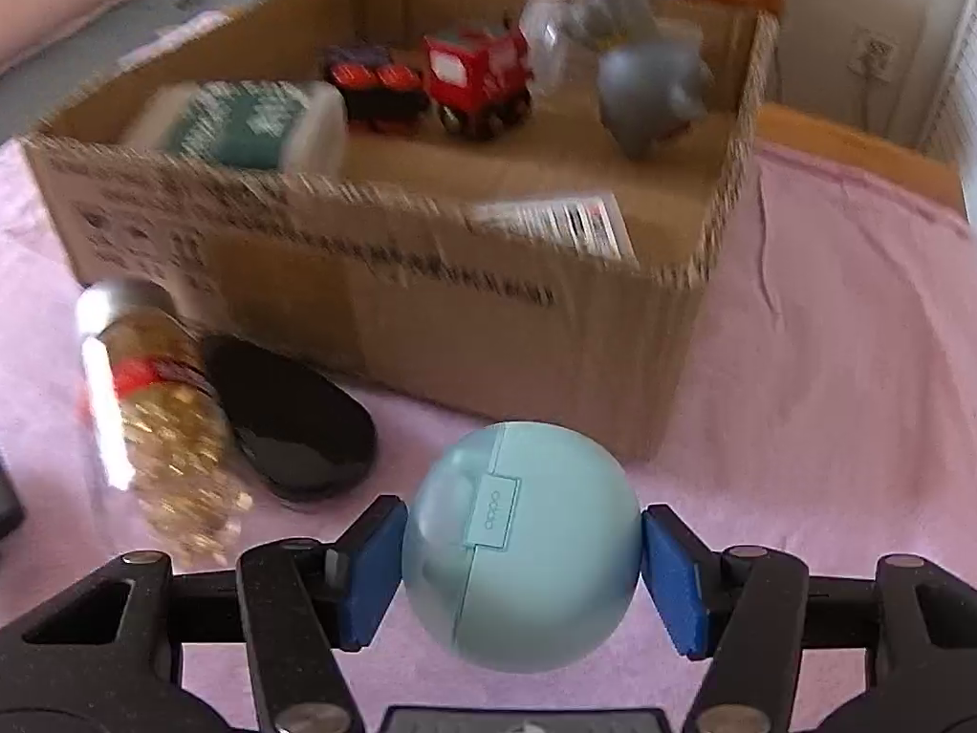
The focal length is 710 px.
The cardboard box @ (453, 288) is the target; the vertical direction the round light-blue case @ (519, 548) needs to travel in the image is up.
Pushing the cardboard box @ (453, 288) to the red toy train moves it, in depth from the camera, farther
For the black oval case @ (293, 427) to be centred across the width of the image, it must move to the right.
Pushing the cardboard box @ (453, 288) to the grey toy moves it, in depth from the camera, farther
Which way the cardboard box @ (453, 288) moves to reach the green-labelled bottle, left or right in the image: left.
